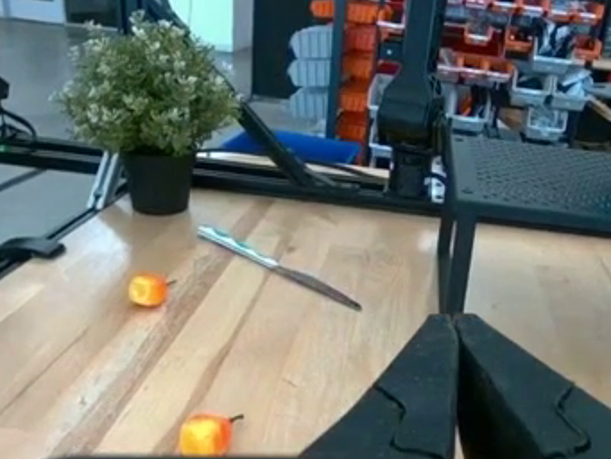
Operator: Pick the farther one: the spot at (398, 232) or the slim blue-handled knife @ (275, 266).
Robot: the spot at (398, 232)
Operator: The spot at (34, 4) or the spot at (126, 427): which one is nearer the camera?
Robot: the spot at (126, 427)
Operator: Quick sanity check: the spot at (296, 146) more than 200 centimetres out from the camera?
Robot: yep
